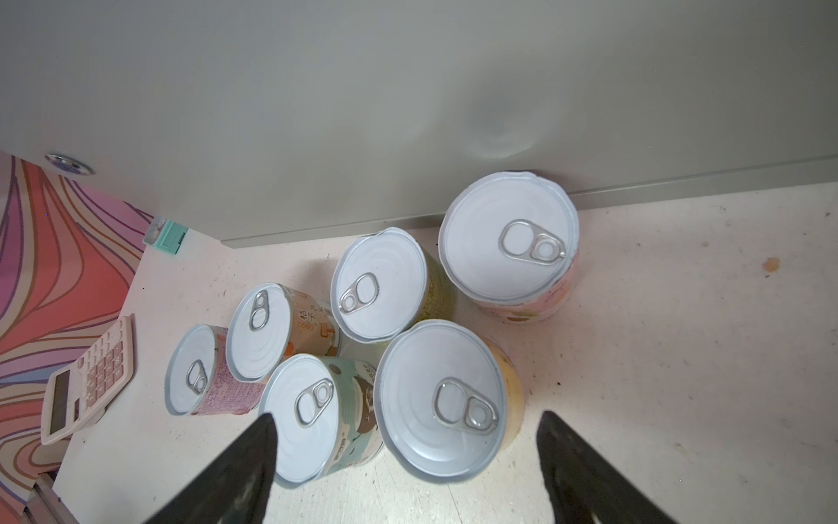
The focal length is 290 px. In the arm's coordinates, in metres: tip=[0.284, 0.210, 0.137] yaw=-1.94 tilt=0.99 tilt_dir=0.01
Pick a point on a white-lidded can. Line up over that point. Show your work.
White-lidded can: pixel (510, 224)
Spot straight below the gripper: (461, 418)
Gap right in the picture ≈ 0.038 m
Gap up in the picture ≈ 0.091 m
Picture right, in the arm's axes = (cos(yaw), sin(yaw)) = (cos(-1.94), sin(-1.94)) = (-0.361, -0.933)
Picture up, in the arm's axes = (-sin(yaw), cos(yaw)) = (0.933, -0.361)
Move = gap right × picture right + gap up × picture up = 0.038 × (-0.361, -0.933) + 0.091 × (0.933, -0.361) = (0.071, -0.068) m
New position = tip + move = (0.284, 0.210) + (0.071, -0.068) = (0.355, 0.142) m
Distance to move = √(0.071² + (-0.068)²) = 0.098 m
Lined up already (within 0.02 m)? 0.098 ≥ 0.02, so no
